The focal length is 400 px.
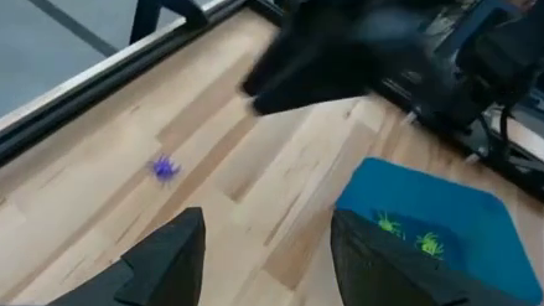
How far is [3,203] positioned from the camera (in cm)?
31.0

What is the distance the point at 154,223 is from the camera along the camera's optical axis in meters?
0.356

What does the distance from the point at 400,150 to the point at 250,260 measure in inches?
11.85

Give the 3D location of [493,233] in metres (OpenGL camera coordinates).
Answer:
(0.245, -0.090, -0.465)

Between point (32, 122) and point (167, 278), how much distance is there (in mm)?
360

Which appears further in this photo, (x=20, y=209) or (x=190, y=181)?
(x=190, y=181)

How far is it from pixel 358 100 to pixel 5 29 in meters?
1.627

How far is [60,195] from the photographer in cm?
33.6

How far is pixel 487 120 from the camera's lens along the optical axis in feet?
2.099

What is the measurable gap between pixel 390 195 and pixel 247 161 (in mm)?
164

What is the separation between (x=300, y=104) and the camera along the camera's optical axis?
0.273 meters

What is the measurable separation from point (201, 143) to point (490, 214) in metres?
0.335

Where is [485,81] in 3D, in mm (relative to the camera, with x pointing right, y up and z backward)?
(291, 98, -578)

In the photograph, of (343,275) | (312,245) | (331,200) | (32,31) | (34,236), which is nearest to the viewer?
(343,275)

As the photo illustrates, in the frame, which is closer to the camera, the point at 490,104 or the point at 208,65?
the point at 208,65

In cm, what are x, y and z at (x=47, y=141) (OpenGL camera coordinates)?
(-21.3, 1.1, -36.2)

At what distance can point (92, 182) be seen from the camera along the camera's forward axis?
0.355 meters

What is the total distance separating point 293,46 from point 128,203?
20.7cm

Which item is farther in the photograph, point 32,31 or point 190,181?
point 32,31

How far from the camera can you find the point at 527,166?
61.7cm

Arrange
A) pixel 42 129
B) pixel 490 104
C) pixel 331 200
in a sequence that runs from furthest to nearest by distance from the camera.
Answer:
pixel 490 104
pixel 331 200
pixel 42 129

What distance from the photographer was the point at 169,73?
485 mm

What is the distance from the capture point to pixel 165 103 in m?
0.452
